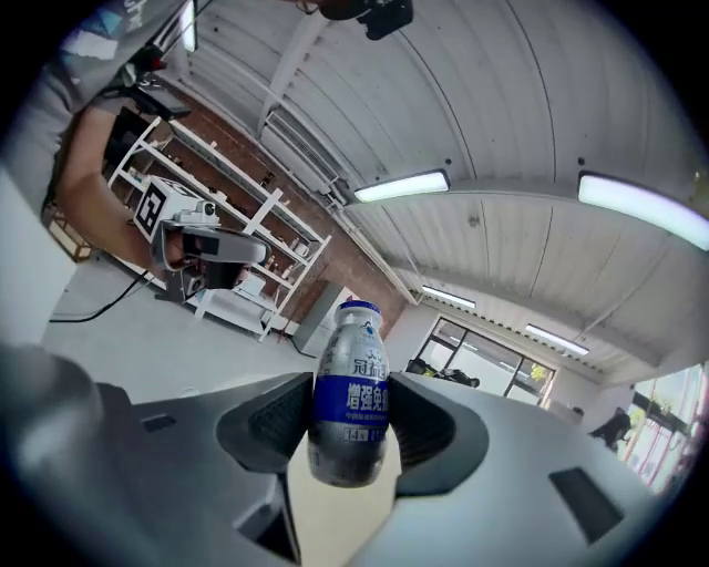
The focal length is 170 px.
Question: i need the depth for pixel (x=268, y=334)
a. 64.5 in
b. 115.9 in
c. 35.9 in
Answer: b

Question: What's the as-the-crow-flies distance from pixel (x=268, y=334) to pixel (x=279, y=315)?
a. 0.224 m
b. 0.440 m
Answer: b

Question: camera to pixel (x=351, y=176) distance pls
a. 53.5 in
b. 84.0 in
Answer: b

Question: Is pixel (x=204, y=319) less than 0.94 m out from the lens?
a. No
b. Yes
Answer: a

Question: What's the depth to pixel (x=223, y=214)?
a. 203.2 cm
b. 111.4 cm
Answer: a

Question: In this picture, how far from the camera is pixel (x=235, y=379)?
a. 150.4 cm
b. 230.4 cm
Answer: a

